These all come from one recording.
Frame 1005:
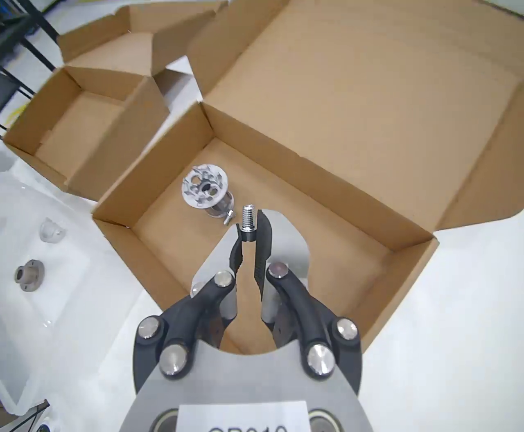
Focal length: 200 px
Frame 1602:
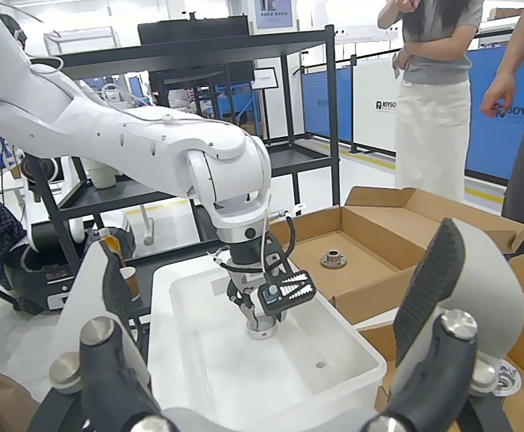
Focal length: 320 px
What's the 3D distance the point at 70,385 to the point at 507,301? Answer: around 109 millimeters
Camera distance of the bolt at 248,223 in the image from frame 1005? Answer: around 118 millimeters
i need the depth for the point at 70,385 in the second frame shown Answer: around 78 millimeters
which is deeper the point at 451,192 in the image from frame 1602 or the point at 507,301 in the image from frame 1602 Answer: the point at 451,192 in the image from frame 1602
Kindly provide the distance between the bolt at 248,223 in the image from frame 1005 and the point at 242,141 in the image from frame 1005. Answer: around 184 millimeters
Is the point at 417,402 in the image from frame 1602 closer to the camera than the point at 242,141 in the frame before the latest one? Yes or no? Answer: yes
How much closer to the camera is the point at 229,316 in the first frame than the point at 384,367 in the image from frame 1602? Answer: 220 millimeters
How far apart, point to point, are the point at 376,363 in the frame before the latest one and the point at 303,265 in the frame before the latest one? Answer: around 191 millimeters
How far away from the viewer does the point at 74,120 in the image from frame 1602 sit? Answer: around 416 millimeters
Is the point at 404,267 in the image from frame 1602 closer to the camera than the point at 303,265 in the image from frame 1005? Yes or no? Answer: no
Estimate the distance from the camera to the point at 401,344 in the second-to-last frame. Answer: around 193 millimeters
